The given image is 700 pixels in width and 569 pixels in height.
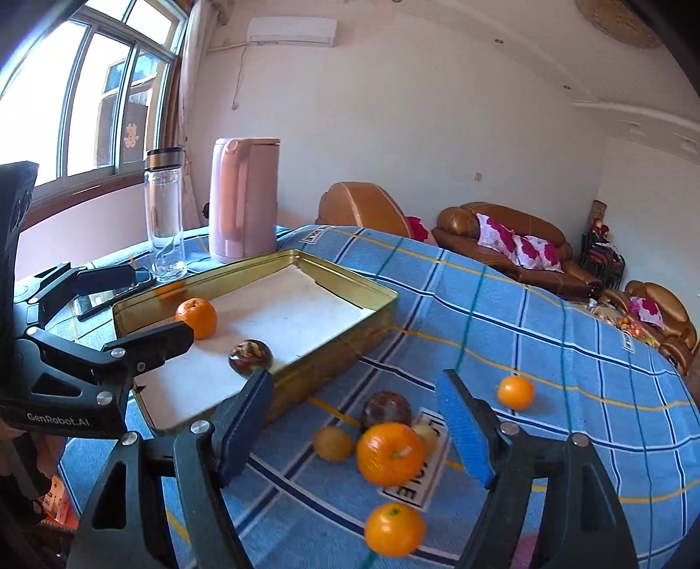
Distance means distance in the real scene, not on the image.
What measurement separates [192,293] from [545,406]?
1.446ft

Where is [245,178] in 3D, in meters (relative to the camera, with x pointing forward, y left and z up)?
(0.374, 0.172, 0.196)

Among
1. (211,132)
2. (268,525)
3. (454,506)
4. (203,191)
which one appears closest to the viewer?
(268,525)

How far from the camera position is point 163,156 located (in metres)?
0.279

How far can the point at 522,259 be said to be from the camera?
83.32 inches

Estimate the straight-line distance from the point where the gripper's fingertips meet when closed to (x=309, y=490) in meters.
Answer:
0.098

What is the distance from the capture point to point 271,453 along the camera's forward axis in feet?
0.557

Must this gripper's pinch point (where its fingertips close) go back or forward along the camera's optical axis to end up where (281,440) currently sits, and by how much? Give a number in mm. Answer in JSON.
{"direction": "forward", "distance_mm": 53}

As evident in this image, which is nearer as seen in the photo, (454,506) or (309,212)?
(454,506)

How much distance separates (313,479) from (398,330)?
0.725 ft

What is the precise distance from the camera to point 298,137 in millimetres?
2082

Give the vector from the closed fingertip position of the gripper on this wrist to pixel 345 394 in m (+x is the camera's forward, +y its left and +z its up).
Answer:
(0.106, 0.008, -0.048)

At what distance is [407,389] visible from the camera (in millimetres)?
247

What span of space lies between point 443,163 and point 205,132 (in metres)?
2.359

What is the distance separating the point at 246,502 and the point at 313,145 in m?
2.559

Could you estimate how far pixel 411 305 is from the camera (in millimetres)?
369

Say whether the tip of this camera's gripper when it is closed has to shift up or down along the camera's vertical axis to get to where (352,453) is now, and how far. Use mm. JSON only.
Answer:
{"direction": "down", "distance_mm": 77}

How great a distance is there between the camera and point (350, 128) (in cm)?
210.4

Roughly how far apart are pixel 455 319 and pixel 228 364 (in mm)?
289

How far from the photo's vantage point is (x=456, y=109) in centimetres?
207.7

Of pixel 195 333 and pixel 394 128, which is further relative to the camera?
pixel 394 128

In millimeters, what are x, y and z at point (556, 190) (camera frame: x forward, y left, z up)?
(2585, -2695, 1476)

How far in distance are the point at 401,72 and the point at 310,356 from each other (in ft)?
9.213

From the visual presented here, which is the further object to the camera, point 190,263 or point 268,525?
point 190,263

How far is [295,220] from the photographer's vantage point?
2483mm

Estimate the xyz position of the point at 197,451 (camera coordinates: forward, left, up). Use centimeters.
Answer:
(5.9, 4.5, -4.3)

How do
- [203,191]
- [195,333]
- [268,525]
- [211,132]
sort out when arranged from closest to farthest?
[268,525]
[195,333]
[211,132]
[203,191]
